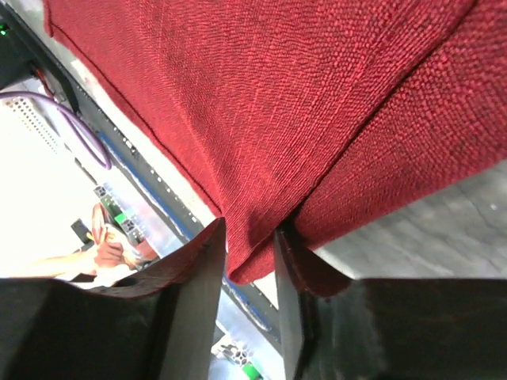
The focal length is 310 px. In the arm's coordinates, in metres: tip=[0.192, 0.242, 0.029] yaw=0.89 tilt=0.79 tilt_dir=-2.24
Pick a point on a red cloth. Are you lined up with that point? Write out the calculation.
Red cloth: at (321, 114)
Going straight down, the gripper lands at: (248, 226)
Offset right in the image ≈ 0.024 m
Offset up in the image ≈ 0.074 m
Image right, in the arm's axes = (cos(yaw), sin(yaw)) = (cos(0.89), sin(0.89)) = (0.629, 0.777)
Image up, in the arm's axes = (-sin(yaw), cos(yaw)) = (-0.777, 0.629)
Move = offset right × image right + offset up × image up = 0.024 × (0.629, 0.777) + 0.074 × (-0.777, 0.629) = (-0.042, 0.065) m
Goal = tip + move = (0.192, 0.242) + (-0.042, 0.065) = (0.150, 0.307) m
Distance to move = √((-0.042)² + 0.065²) = 0.077 m
Lined up (within 0.02 m)? 0.077 ≥ 0.02, so no
